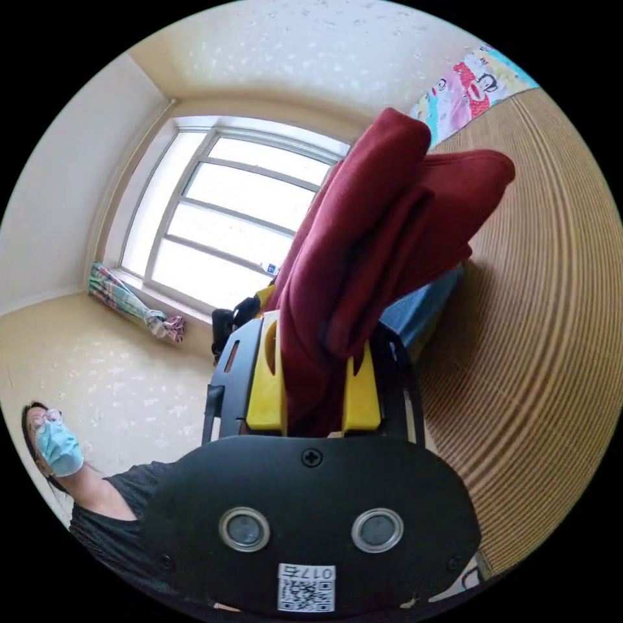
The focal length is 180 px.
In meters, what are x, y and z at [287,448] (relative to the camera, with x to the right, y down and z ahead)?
(-0.007, 0.039, 0.045)

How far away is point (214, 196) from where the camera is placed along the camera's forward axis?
1.224 metres

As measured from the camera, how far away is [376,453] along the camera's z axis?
0.043 m

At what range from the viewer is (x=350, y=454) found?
4.4 centimetres

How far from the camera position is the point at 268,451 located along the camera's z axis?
4.4 cm

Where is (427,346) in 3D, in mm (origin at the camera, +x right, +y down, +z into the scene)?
(204, 53, 277)

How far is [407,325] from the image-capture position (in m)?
0.269

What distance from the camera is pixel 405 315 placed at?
0.917ft

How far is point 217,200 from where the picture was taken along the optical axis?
48.48 inches

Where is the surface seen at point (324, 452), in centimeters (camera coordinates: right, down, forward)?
(0.4, 4.0, 4.4)

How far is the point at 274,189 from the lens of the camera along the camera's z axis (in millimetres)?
1226

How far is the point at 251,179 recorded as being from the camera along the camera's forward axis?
120.1 cm
